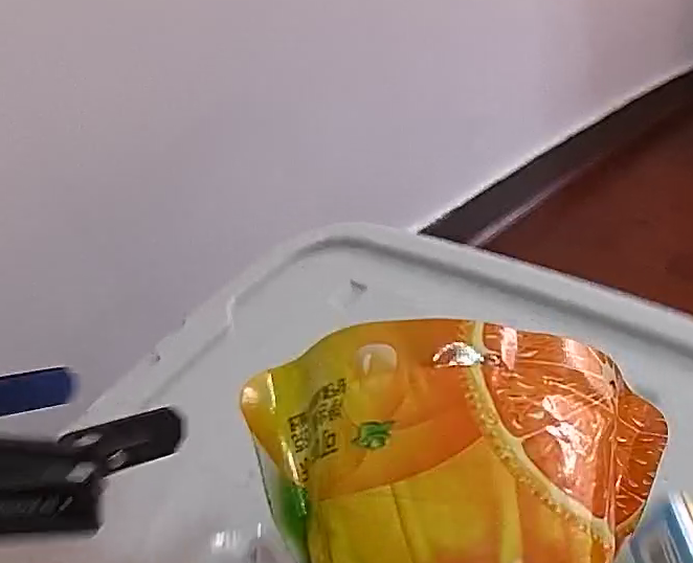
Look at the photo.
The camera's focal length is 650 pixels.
> Please tell me the depth of the orange juice pouch at pixel x=457, y=496 as seen from the camera.
A: 44 mm B: 27 mm C: 71 mm
C
> Can you tell me which is farther away, the spot at x=407, y=483 or the spot at x=73, y=147?
A: the spot at x=73, y=147 B: the spot at x=407, y=483
A
> distance the spot at x=551, y=134 and the orange juice pouch at pixel x=457, y=496
A: 2348 mm B: 1211 mm C: 4551 mm D: 625 mm
B
> Of the spot at x=331, y=230 and the spot at x=566, y=156, which lies nearer to the camera?
A: the spot at x=566, y=156 B: the spot at x=331, y=230
B
> Would you say the spot at x=551, y=134 or the spot at x=107, y=77 is farther from the camera?
A: the spot at x=107, y=77 B: the spot at x=551, y=134
B
> Check: the spot at x=333, y=511 nearer than 100 mm to camera?
A: Yes B: No
A
